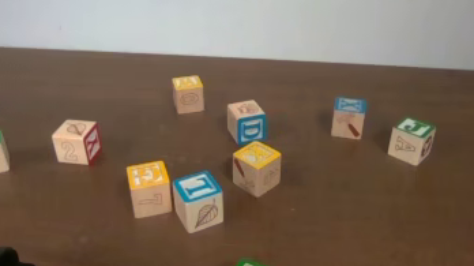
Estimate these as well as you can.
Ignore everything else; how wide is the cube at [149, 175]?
3 cm
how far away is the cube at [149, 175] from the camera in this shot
35 cm
